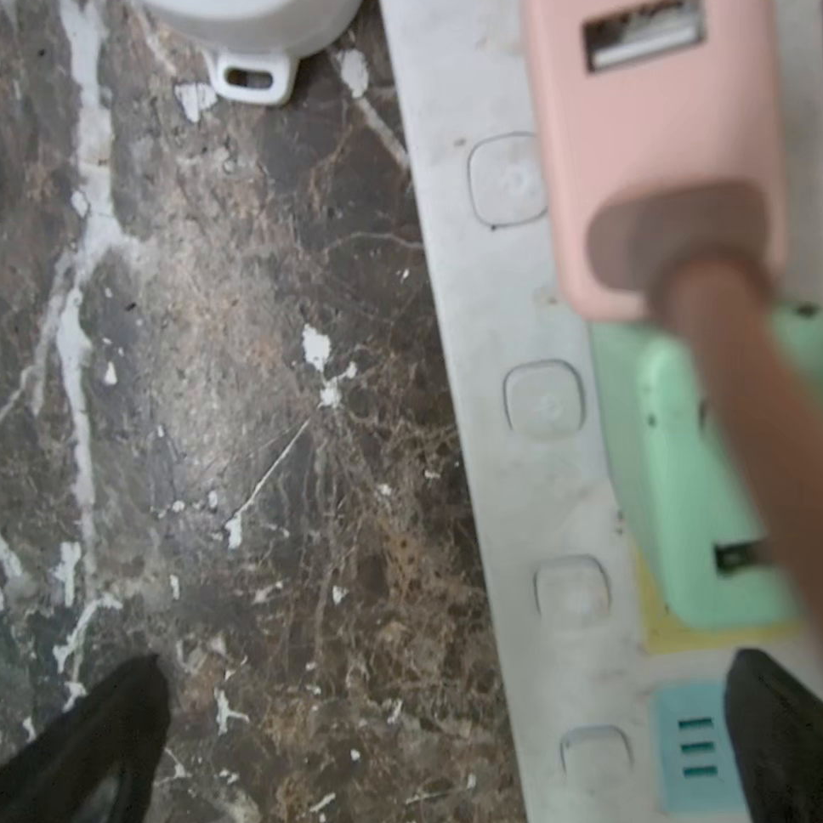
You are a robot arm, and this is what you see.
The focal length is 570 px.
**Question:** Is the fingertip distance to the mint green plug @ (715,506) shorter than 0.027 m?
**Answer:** No

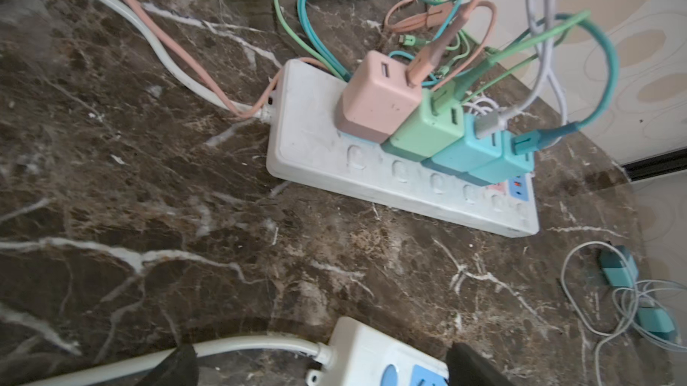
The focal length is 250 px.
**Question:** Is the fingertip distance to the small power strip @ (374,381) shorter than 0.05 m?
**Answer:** No

